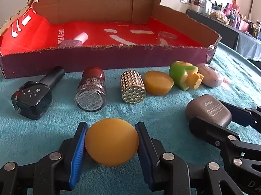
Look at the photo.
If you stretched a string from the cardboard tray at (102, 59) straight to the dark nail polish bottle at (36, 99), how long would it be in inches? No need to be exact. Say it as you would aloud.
four inches

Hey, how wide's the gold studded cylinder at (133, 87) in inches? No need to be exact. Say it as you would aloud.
one inch

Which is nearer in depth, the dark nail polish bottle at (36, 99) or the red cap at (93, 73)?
the dark nail polish bottle

